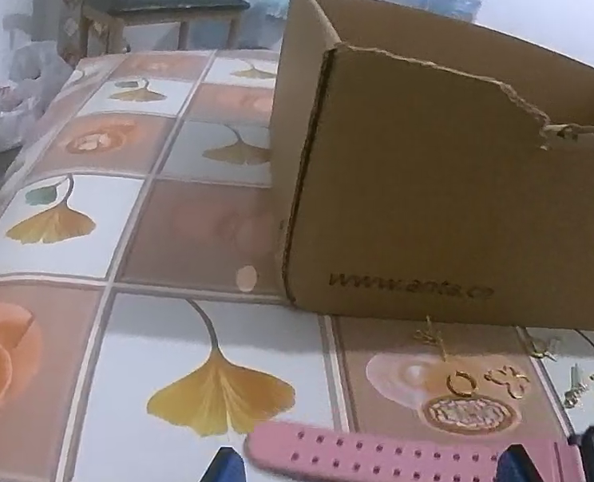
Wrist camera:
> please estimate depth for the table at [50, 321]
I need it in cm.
19.0
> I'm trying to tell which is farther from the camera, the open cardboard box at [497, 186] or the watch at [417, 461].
open cardboard box
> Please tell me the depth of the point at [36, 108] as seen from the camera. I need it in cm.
124.8
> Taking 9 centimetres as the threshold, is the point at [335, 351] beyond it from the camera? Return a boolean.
True
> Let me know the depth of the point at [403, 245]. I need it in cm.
19.6
